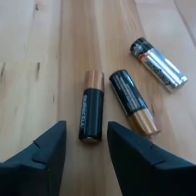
Operator: With the gripper opened to 30 millimetres, will the black-and-silver battery at 159,63 fit between the fingers?
Robot: Yes.
Operator: What distance is the black-and-silver battery at 159,63 from the camera at?
Robot: Approx. 129 millimetres.
Operator: What is the length of the black-and-silver battery at 159,63 at its widest or tallest, whichever is longer?
Robot: Approx. 49 millimetres.
